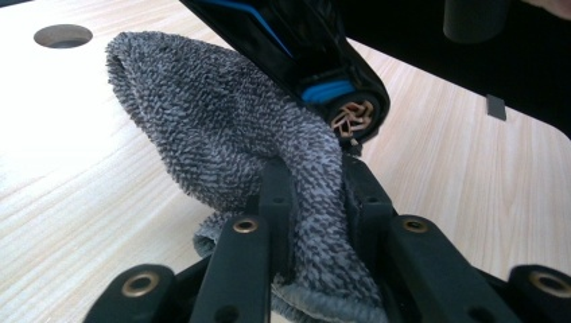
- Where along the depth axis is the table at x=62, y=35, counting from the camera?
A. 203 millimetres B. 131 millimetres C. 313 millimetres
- C.
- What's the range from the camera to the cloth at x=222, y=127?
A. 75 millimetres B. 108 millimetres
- B.
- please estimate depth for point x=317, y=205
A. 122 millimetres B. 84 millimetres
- B.
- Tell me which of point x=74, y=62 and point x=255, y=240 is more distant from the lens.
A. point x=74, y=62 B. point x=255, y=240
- A.
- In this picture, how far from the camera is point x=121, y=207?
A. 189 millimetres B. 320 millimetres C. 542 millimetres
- A.
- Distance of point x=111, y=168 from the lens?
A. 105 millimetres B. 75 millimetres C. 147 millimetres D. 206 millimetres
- D.
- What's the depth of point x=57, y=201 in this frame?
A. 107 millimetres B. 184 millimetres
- B.
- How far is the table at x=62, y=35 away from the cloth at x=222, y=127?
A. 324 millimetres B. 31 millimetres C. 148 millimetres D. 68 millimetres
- A.
